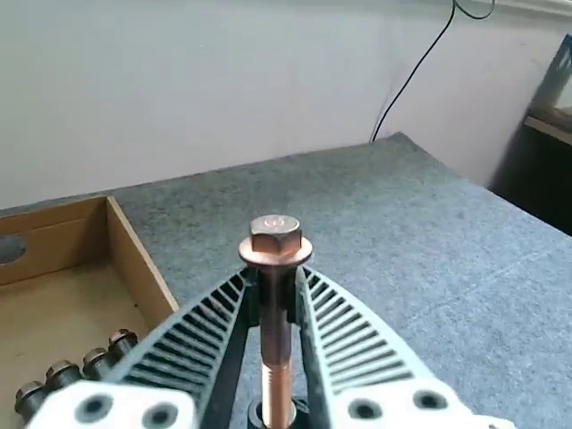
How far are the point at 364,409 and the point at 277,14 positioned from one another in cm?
45.9

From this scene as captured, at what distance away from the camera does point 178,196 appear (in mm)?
477

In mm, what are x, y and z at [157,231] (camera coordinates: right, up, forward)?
(-132, -18, 418)

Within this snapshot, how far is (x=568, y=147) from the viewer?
110.3 cm

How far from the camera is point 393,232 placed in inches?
19.33

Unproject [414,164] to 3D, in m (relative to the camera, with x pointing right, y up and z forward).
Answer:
(0.213, 0.083, 0.667)

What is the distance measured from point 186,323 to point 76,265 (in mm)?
302

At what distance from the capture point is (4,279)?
32.2 cm

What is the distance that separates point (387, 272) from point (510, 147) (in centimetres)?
84.6

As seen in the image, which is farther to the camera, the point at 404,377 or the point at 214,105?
the point at 214,105

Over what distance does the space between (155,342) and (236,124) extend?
1.446ft

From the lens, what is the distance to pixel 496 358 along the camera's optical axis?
35.5 centimetres

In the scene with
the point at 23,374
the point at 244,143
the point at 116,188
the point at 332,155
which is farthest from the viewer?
the point at 332,155

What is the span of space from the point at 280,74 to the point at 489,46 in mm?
463

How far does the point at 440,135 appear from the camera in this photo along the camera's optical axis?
0.819 metres

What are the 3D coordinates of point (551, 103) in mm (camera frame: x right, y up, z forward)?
(692, 288, 1047)

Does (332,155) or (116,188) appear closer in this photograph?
(116,188)

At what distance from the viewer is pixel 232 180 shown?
0.527 m

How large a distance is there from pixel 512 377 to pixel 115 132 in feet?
1.438

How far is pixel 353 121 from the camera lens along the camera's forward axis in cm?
63.6

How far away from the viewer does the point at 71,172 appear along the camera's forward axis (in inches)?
16.45

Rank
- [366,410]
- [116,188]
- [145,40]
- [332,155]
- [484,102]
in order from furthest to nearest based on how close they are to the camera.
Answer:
[484,102]
[332,155]
[116,188]
[145,40]
[366,410]

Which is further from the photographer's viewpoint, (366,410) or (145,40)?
(145,40)
